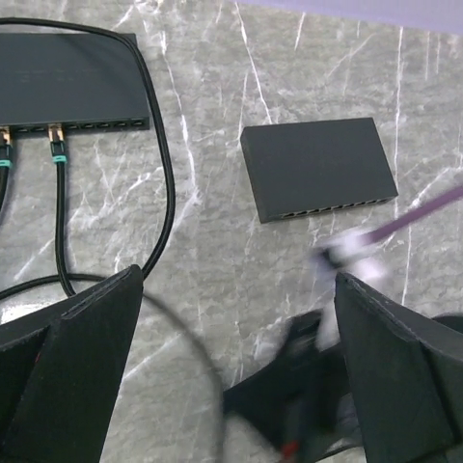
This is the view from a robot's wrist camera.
The forward offset of the switch port near (336,205) from the gripper's fingertips along the gripper's axis is 19.4 cm.
The lateral correction needed for the switch port near (336,205) is to the right.
